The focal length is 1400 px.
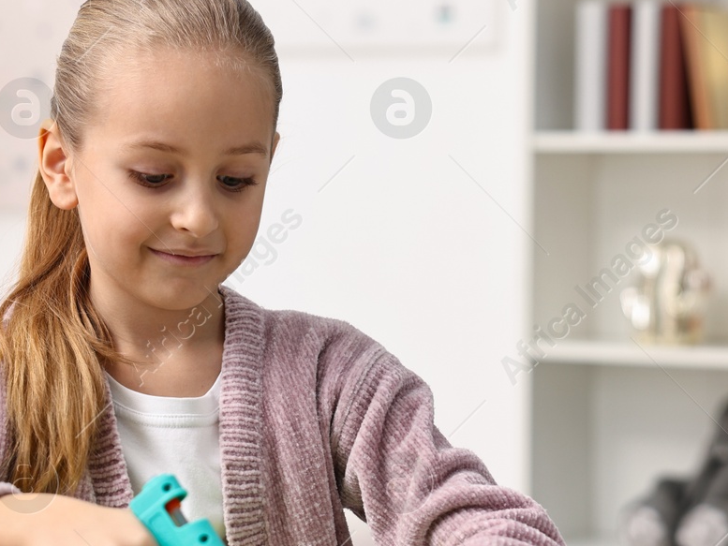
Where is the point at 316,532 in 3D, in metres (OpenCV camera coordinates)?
(-0.04, 0.22, 1.16)

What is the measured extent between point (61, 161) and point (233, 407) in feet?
0.88

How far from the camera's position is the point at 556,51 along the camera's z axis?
2.64 m

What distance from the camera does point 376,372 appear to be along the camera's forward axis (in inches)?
46.9

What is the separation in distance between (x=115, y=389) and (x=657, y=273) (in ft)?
5.17

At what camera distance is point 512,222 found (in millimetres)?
2731

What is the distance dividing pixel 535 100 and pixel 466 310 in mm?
463

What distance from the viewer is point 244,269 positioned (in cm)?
284

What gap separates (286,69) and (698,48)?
2.70ft

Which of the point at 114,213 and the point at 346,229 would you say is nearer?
the point at 114,213

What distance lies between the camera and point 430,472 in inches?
43.1

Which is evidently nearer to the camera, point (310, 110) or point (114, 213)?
point (114, 213)

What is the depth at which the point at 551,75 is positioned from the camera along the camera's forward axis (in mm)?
2626

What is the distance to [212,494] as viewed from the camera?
1.18m

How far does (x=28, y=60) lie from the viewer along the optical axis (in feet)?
9.84

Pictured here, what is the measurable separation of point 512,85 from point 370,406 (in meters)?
1.69

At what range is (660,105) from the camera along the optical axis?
253 centimetres

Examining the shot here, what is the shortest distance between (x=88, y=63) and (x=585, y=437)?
180 cm

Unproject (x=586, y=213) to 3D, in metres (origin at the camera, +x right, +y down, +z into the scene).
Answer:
(0.42, -0.11, 2.74)

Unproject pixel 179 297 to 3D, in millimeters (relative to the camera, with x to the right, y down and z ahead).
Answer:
(-149, 20, 1121)
